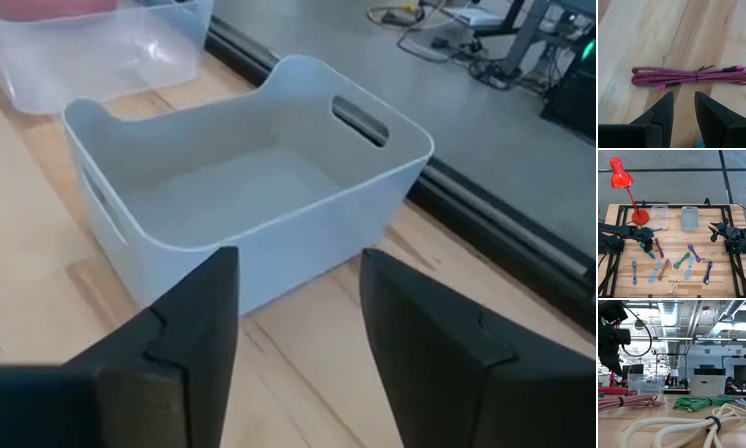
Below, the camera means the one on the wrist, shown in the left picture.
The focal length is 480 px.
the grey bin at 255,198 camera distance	0.35 m
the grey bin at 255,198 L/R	left
